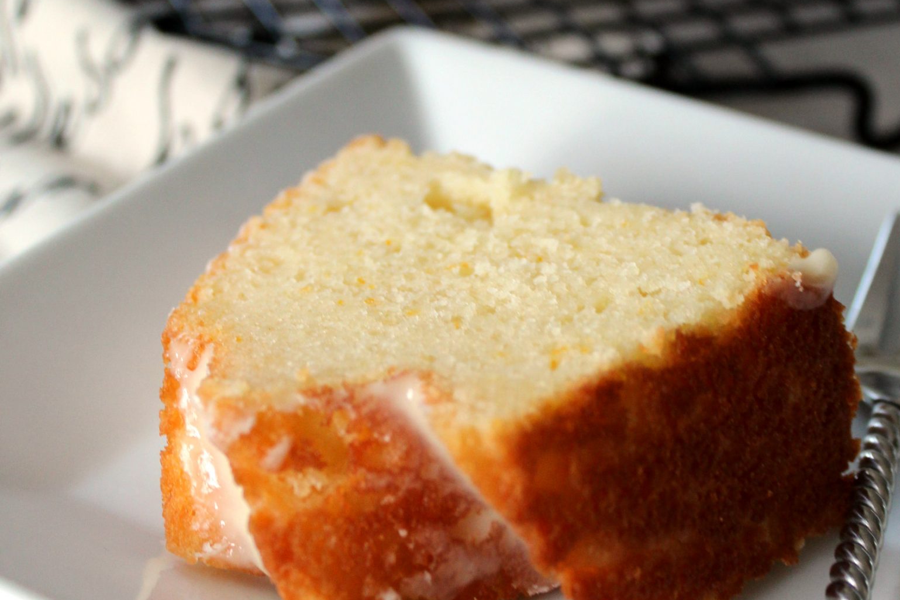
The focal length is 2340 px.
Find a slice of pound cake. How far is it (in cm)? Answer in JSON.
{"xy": [503, 401], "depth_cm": 32.4}
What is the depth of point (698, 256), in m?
0.362
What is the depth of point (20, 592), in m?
0.313
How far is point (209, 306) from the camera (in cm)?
35.8
